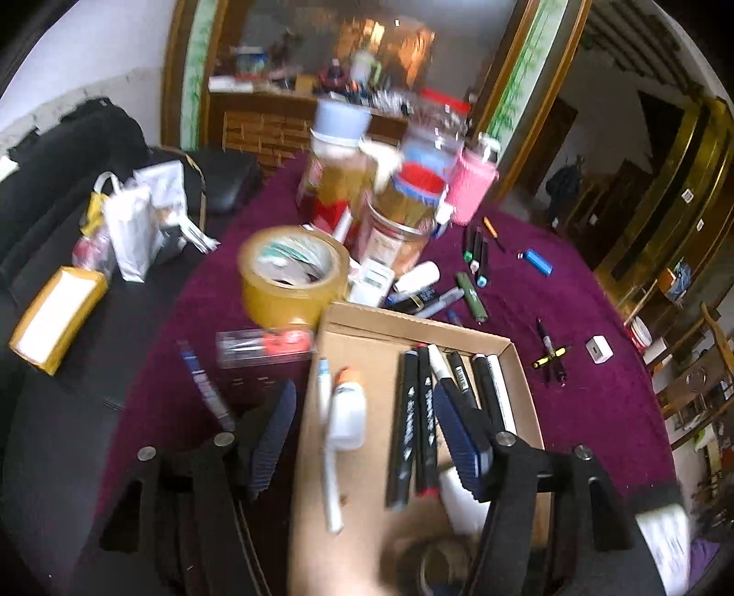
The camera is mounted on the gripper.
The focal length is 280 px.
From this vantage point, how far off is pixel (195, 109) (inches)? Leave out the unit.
37.6
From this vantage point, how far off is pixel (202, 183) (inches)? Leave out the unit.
32.7
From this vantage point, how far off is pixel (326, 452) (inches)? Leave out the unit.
7.5
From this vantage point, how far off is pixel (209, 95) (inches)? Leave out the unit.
32.6
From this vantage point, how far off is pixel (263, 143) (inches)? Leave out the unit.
40.2
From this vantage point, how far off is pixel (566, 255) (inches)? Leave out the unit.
25.8
